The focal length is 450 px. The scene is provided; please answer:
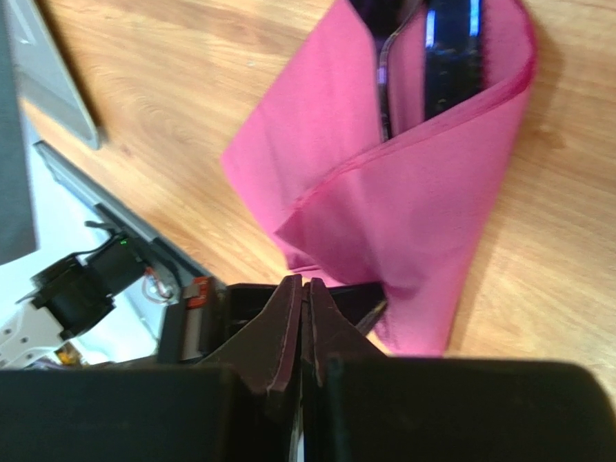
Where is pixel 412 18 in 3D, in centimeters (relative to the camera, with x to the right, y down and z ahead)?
(3.1, -6.4, 13.4)

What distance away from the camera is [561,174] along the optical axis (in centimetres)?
13.1

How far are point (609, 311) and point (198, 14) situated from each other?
210mm

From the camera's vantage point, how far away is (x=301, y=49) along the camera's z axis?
0.573 ft

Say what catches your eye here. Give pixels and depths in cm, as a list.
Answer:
- dark-purple utensils (448,50): 13.1 cm
- napkin (404,195): 17.2 cm

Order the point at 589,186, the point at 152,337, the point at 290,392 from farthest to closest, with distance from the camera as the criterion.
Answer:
the point at 152,337 → the point at 589,186 → the point at 290,392

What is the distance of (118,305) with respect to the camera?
0.995m

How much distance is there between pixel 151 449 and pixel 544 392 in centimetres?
2.8

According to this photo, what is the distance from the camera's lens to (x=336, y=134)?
0.187m

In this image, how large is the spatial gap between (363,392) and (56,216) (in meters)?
0.932

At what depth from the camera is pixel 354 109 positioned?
17.1 centimetres

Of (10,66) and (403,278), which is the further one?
(403,278)

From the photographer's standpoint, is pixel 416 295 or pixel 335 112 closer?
pixel 335 112

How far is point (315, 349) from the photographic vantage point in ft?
0.281

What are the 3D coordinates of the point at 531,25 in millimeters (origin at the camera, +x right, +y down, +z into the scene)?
(57, -52, 113)

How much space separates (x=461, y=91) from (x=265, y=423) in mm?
120

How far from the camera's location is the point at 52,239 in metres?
0.831

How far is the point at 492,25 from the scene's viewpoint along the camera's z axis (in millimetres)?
119
